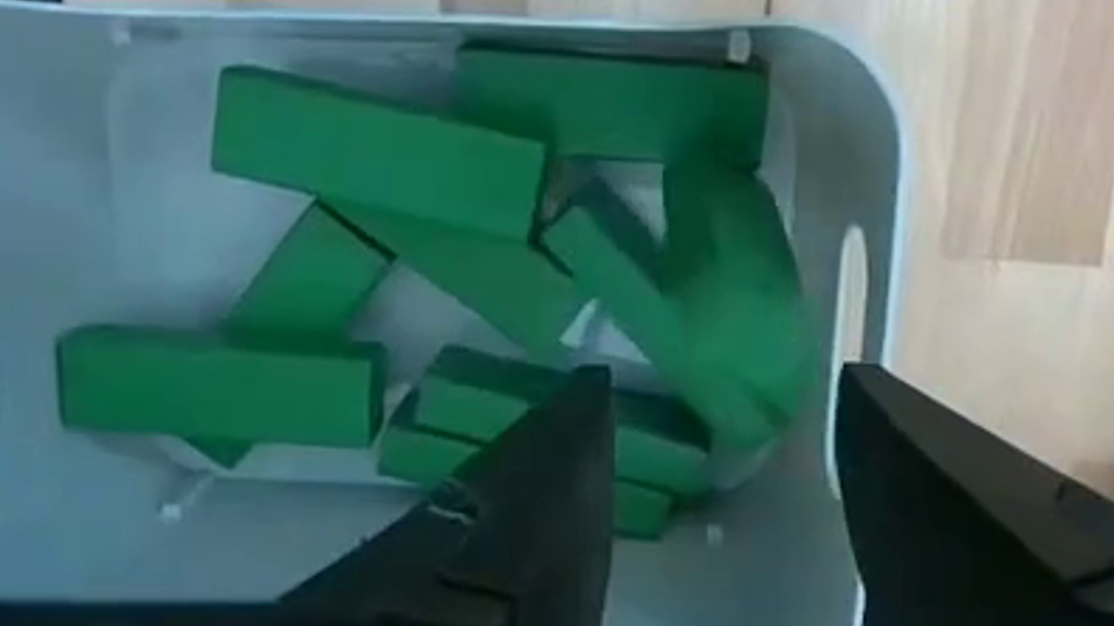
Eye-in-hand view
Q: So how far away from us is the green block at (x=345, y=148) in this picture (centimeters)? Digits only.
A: 21.3
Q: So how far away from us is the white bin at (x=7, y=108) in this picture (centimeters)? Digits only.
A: 20.3
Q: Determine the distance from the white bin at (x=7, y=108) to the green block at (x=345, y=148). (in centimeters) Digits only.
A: 7.4
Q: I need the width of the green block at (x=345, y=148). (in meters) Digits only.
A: 0.024
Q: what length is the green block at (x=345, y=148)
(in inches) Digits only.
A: 3.1
